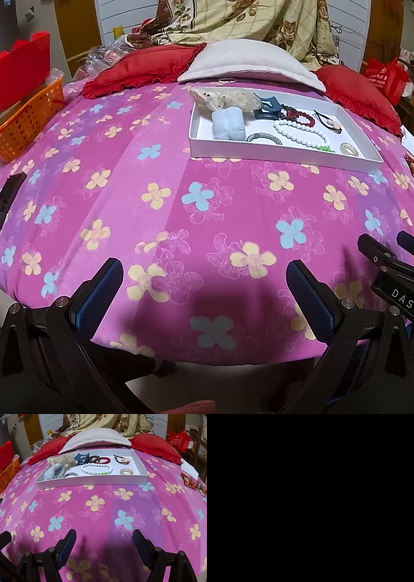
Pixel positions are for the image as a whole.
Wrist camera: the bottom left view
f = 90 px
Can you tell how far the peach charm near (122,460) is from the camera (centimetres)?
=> It's roughly 32.5 centimetres from the lens.
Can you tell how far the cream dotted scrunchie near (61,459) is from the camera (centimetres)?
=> It's roughly 27.4 centimetres from the lens.
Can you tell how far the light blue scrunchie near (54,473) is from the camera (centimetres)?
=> It's roughly 25.0 centimetres from the lens.
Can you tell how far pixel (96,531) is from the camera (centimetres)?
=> It's roughly 15.0 centimetres from the lens.
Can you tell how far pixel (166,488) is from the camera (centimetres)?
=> It's roughly 21.4 centimetres from the lens.
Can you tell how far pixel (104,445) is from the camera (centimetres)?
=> It's roughly 47.4 centimetres from the lens.
